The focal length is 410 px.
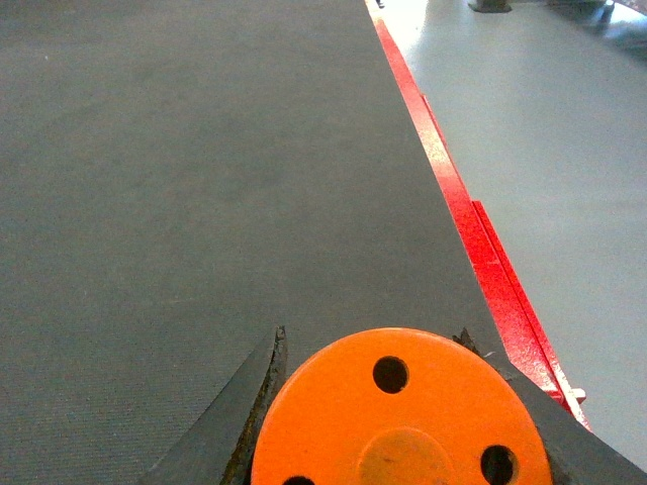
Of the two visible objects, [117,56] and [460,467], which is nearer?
[460,467]

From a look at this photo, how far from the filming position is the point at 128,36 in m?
0.859

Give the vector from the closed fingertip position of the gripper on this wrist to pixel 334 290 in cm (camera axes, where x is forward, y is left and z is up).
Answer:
(25.1, 0.6, -1.1)

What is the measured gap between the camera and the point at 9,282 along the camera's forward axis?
14.52 inches

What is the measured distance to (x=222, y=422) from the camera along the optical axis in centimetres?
6.8

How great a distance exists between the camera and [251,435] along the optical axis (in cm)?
6.9

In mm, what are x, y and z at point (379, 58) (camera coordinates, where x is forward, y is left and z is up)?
(739, -90, 357)

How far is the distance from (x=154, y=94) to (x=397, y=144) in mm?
414

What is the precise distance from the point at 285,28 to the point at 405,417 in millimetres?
957

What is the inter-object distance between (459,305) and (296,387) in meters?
0.295

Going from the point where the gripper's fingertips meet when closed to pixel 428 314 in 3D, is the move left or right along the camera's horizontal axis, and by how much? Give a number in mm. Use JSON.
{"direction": "right", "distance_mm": 72}

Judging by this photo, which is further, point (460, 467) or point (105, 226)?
point (105, 226)

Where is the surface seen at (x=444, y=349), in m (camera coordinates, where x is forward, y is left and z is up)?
(0.069, -0.019, -0.017)

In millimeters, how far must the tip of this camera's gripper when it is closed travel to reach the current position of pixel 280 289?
259

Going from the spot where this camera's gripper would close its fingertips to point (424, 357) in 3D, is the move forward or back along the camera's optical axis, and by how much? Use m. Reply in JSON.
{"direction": "back", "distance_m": 0.034}

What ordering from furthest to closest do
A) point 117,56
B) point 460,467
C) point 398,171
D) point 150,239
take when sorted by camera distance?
point 117,56 → point 398,171 → point 150,239 → point 460,467

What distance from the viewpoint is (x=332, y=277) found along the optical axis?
0.363 metres

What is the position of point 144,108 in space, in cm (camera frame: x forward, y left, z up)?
(61.8, 28.6, 22.1)

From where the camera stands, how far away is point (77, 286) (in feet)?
1.189

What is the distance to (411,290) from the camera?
35.2 centimetres

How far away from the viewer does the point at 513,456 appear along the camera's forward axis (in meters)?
0.065

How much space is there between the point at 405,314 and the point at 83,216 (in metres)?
0.356

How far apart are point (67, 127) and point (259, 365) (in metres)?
0.651

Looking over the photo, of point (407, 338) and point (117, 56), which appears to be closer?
point (407, 338)

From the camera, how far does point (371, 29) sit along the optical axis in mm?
852

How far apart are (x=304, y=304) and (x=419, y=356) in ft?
0.914

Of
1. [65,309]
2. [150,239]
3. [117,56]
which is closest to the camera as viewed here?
[65,309]
